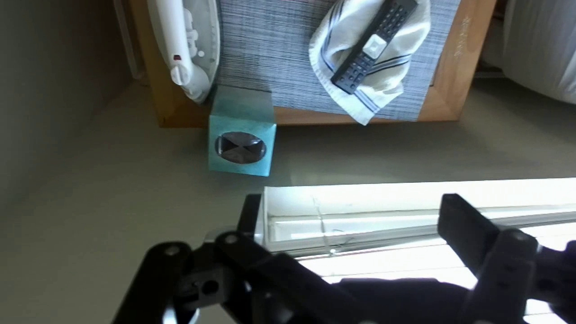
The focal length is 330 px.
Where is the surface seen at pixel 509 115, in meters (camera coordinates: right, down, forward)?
(0.608, -0.134, 0.918)

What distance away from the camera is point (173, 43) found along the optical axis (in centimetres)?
48.1

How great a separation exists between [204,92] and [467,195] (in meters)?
0.577

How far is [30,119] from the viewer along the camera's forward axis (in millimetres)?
671

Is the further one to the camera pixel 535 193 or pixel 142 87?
pixel 142 87

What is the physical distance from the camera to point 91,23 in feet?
2.798

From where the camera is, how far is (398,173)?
694 mm

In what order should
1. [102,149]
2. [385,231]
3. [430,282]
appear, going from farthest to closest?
[102,149], [385,231], [430,282]

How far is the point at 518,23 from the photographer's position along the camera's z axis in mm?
870

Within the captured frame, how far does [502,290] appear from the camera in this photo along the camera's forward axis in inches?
3.28

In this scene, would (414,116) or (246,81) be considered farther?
(414,116)

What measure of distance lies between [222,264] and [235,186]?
0.551 meters

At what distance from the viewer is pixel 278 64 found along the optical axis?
2.078 ft

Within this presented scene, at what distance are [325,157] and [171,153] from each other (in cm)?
34.4

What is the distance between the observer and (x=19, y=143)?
64.5cm

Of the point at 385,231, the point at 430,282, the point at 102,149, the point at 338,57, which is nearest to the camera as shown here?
the point at 430,282

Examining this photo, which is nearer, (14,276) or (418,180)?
(14,276)

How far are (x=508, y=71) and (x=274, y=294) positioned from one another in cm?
109.2

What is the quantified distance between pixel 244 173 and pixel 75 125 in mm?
492

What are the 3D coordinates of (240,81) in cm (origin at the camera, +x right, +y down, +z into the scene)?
(-9.6, -16.1, 64.7)

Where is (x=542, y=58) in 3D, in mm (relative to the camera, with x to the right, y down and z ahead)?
(618, -258, 809)

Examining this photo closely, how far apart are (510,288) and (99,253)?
0.568 m

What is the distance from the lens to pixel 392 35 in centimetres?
57.6
